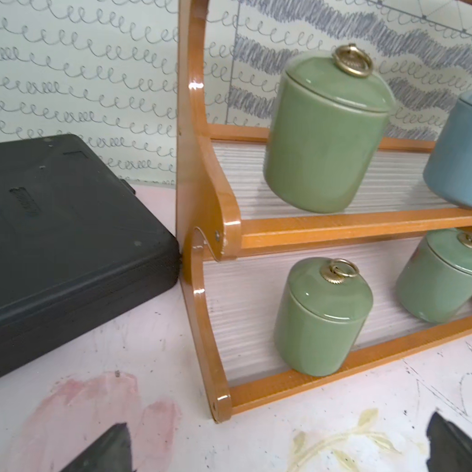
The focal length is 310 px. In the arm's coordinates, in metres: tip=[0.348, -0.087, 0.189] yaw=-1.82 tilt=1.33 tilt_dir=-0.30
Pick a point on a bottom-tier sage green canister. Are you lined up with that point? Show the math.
Bottom-tier sage green canister: pixel (322, 323)
Going straight down, the gripper lands: below the picture
Offset right in the picture ≈ 0.049 m
Offset up in the picture ≈ 0.115 m
Picture right, in the arm's axes = (cos(yaw), sin(yaw)) = (cos(-1.82), sin(-1.82)) = (-0.247, -0.969)
Picture up, in the arm's axes = (-sin(yaw), cos(yaw)) = (0.969, -0.247)
Move = offset right * picture right + offset up * picture up = 0.049 * (-0.247, -0.969) + 0.115 * (0.969, -0.247) = (0.099, -0.076) m
Goal = tip + move = (0.348, -0.087) + (0.099, -0.076) = (0.447, -0.163) m
Distance to move = sqrt(0.099^2 + (-0.076)^2) = 0.125 m
Lined up (within 0.02 m)? 0.125 >= 0.02, so no
